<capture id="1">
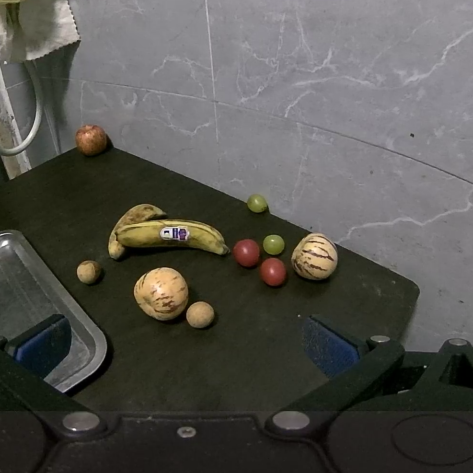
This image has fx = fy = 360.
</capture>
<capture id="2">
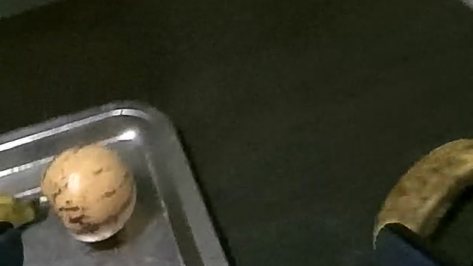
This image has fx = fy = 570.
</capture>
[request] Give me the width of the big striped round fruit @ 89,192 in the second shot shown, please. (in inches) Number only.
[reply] 2.1
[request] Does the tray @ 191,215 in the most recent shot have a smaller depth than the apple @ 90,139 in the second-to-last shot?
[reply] yes
